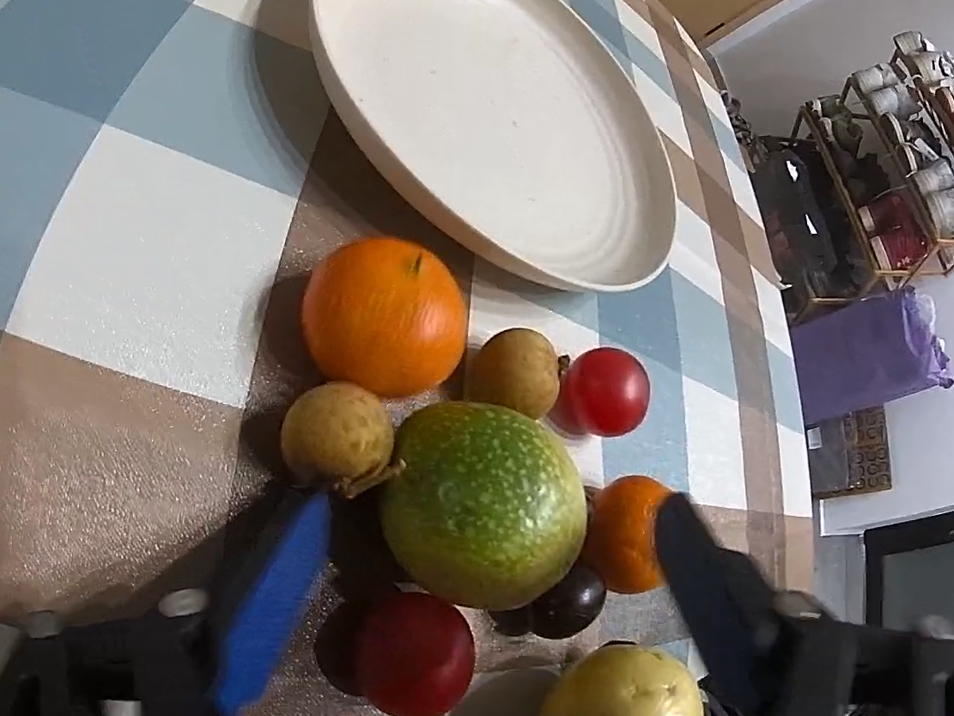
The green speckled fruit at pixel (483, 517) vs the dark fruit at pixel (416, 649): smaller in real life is the dark fruit.
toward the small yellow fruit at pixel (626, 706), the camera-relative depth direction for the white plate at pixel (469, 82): closer
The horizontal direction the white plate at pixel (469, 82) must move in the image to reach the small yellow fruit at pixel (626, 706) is right.
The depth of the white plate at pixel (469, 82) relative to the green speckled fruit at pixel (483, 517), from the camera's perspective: farther.
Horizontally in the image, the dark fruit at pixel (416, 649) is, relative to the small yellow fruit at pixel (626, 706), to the left.
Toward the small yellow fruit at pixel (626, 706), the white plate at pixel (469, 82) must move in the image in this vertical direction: down.
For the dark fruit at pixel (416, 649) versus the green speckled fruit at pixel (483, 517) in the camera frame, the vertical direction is down.
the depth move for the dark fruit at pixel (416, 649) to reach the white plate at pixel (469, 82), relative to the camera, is farther
